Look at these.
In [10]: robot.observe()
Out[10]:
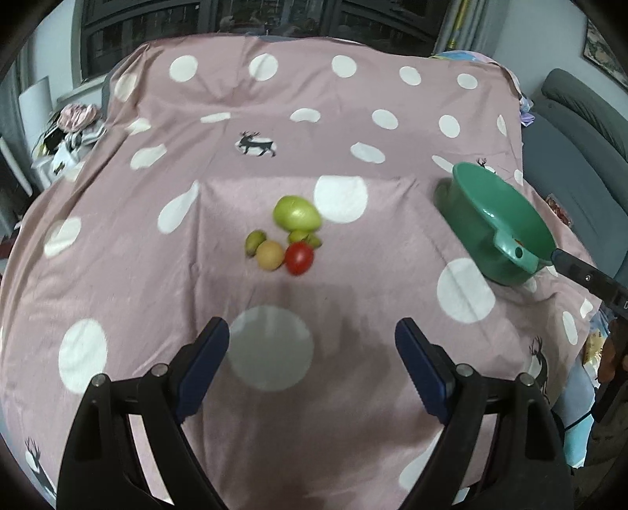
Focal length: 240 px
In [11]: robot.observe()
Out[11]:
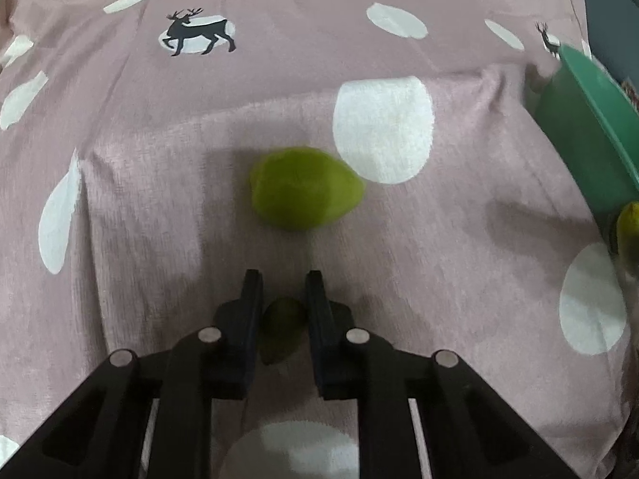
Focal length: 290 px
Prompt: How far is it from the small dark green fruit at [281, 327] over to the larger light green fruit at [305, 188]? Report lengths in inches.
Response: 2.3

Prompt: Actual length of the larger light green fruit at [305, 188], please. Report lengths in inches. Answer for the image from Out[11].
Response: 2.0

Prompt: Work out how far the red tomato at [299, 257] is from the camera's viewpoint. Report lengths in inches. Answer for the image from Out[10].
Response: 8.1

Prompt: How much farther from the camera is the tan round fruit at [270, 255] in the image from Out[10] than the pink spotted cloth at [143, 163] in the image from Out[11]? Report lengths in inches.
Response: 3.1

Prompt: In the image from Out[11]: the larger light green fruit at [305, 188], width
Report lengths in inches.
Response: 1.4

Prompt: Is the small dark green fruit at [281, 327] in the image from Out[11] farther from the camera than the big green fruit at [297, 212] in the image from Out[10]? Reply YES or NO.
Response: NO.

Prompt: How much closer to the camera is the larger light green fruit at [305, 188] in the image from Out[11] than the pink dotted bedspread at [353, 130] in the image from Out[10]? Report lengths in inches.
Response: 13.4

